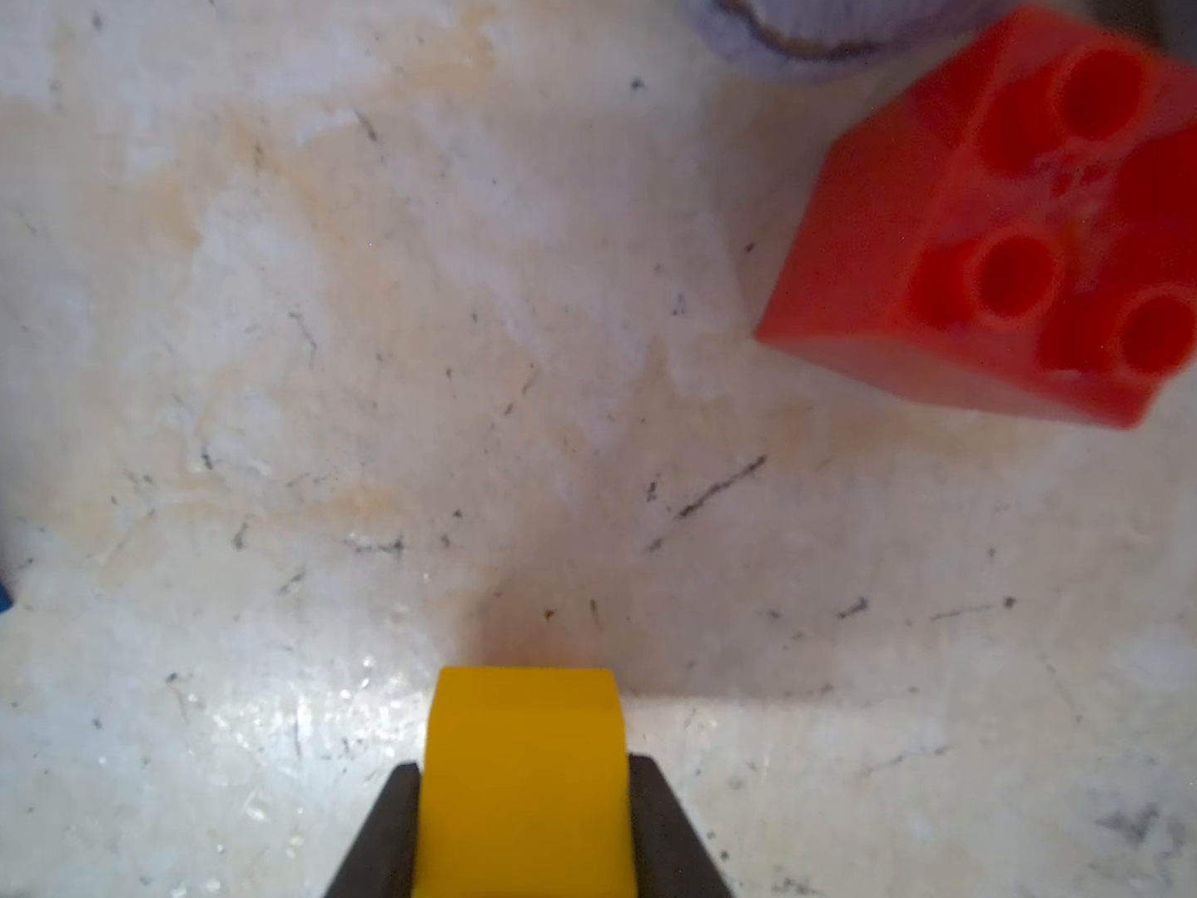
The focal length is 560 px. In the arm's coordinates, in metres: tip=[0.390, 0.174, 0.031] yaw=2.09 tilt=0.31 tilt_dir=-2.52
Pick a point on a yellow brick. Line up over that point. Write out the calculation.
Yellow brick: at (525, 802)
Going straight down, the gripper lands at: (520, 808)
Offset right in the picture ≈ 0.001 m
Offset up in the picture ≈ 0.010 m
Picture right, in the arm's axes = (cos(yaw), sin(yaw)) = (cos(2.09), sin(2.09)) = (-0.496, 0.868)
Picture up, in the arm's axes = (-sin(yaw), cos(yaw)) = (-0.868, -0.496)
Move = offset right × picture right + offset up × picture up = 0.001 × (-0.496, 0.868) + 0.010 × (-0.868, -0.496) = (-0.009, -0.004) m
Target = tip + move = (0.390, 0.174) + (-0.009, -0.004) = (0.381, 0.170) m
Length of the move = √((-0.009)² + (-0.004)²) = 0.010 m
Already lined up (within 0.02 m)? 0.010 < 0.02, so yes
